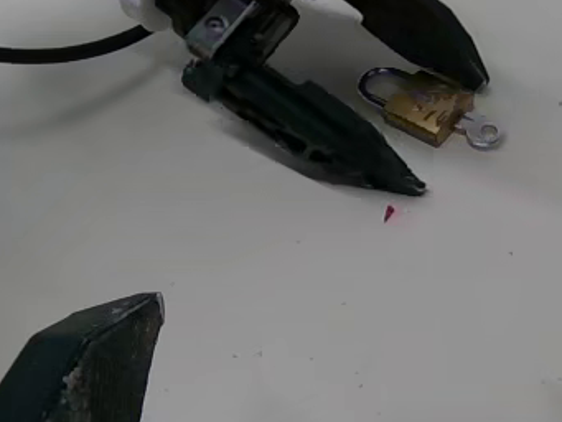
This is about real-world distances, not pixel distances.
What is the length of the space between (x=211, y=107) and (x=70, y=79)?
7.0cm

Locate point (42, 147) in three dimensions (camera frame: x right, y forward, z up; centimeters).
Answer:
(-9.4, 26.4, 2.5)

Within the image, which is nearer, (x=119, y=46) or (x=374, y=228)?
(x=374, y=228)

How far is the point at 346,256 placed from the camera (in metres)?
0.21

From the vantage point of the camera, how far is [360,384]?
18.1 cm

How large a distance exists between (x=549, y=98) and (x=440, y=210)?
63mm

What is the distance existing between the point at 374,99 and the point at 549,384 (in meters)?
0.13

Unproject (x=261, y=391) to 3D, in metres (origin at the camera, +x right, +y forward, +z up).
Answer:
(-0.005, 0.185, -0.052)

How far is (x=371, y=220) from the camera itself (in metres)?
0.21

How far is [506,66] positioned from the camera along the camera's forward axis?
0.803 ft

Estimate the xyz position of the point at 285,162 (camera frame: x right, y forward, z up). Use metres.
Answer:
(0.002, 0.235, 0.017)

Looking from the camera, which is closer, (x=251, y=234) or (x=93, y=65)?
(x=251, y=234)

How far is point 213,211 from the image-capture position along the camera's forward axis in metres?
0.23

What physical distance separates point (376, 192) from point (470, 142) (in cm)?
3.8

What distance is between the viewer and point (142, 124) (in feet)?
0.85

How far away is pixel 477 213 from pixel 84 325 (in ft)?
0.50

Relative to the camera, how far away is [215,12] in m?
0.21

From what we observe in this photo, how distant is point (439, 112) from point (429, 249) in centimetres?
5.6

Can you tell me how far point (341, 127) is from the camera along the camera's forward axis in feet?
0.71

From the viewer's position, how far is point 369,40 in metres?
0.27

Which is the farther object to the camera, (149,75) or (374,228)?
(149,75)
